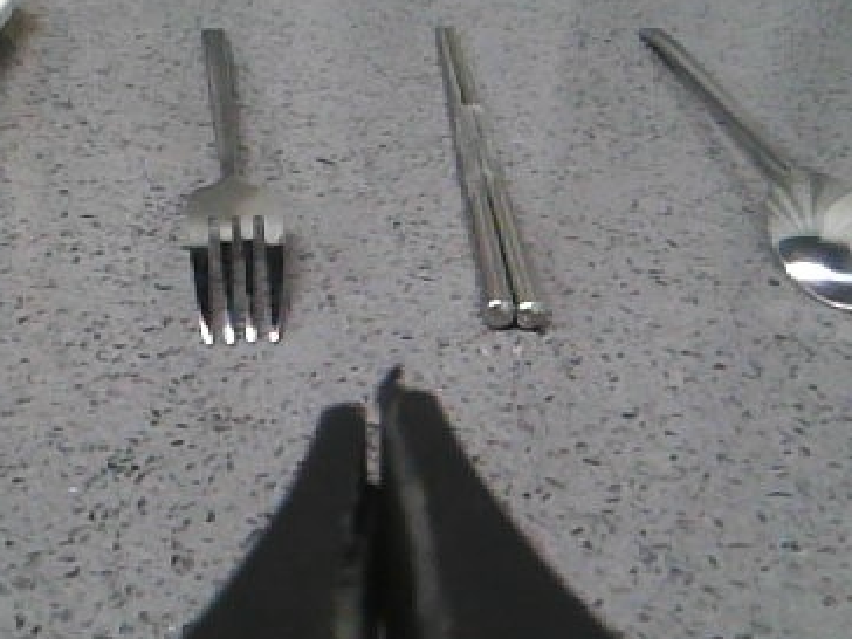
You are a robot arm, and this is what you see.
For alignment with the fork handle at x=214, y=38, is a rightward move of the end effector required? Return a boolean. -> false
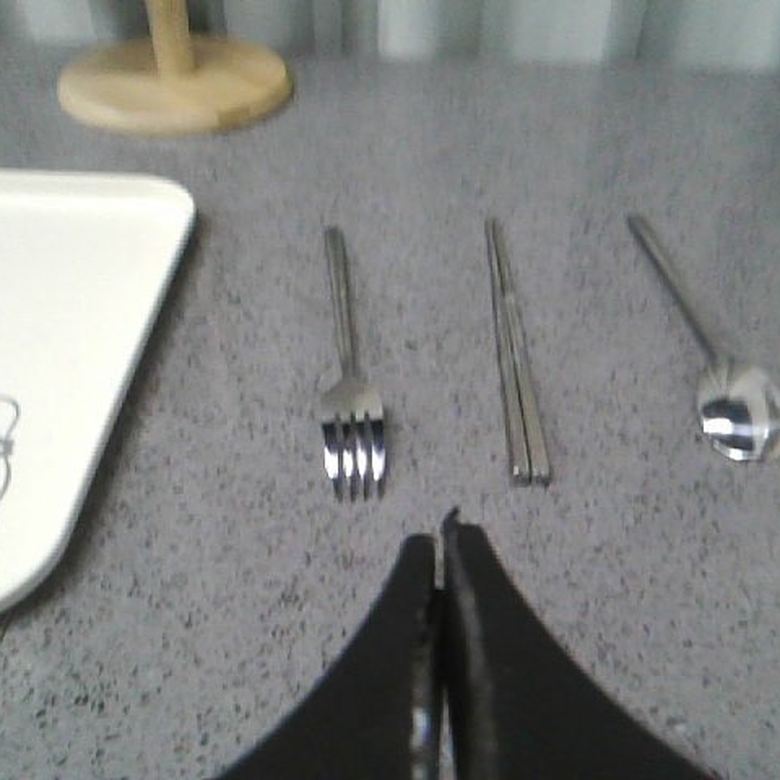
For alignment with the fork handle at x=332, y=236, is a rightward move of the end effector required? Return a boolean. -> false
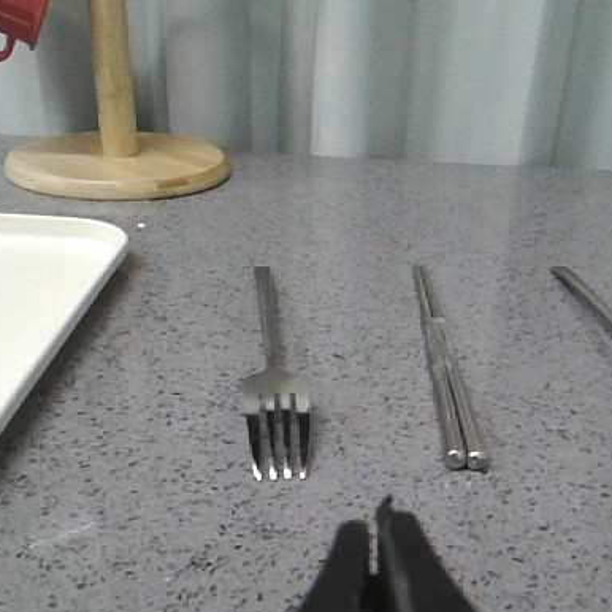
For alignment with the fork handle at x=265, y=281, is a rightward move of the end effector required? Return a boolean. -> false
